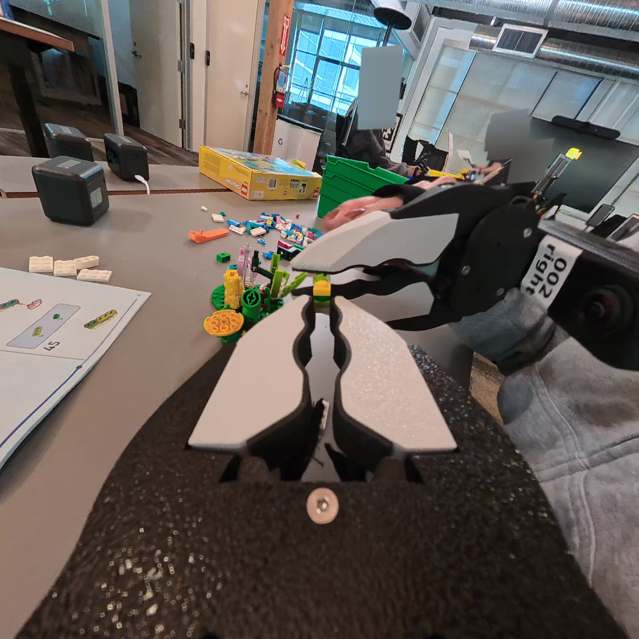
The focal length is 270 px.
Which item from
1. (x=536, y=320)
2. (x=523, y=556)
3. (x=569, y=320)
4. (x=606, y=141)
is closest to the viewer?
(x=523, y=556)

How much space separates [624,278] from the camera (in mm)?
116

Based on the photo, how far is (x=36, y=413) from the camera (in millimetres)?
153

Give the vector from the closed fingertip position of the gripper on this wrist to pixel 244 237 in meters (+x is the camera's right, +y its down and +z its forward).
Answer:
(-0.126, -0.127, 0.302)

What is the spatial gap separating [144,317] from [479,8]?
6042 mm

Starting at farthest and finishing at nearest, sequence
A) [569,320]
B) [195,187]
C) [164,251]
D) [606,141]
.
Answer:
[606,141]
[195,187]
[164,251]
[569,320]

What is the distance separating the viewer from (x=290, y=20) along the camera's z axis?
111.70 inches

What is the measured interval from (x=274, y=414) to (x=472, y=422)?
51 millimetres

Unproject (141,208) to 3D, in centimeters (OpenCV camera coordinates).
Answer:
(-28.0, -17.6, 42.3)

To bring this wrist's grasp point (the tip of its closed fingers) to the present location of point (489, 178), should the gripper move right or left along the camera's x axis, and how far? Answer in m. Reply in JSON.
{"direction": "right", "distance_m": 0.965}

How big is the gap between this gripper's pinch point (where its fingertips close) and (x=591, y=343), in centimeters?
13.3

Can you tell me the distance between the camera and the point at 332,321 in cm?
12.5

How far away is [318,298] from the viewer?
0.448 ft

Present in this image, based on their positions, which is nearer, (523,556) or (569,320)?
(523,556)

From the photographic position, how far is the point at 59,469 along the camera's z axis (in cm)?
14.4

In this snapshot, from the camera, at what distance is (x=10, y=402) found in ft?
0.515

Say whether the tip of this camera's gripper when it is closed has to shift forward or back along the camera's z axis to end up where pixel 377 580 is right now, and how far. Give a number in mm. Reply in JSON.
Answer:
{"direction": "back", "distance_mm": 103}

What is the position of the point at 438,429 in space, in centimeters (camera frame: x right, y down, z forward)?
(3.0, 2.8, 6.7)

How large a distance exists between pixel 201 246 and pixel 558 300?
0.391 metres

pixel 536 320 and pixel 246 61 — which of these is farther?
pixel 246 61

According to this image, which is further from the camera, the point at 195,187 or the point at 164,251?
the point at 195,187

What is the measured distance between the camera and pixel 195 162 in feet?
11.493

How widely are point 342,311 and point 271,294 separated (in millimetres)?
183

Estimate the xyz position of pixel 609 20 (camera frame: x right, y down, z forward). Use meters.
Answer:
(3.485, -3.593, 3.225)

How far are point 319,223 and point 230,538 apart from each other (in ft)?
2.046

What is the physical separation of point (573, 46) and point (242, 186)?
661.6 cm

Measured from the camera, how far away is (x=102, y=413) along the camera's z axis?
0.562 ft
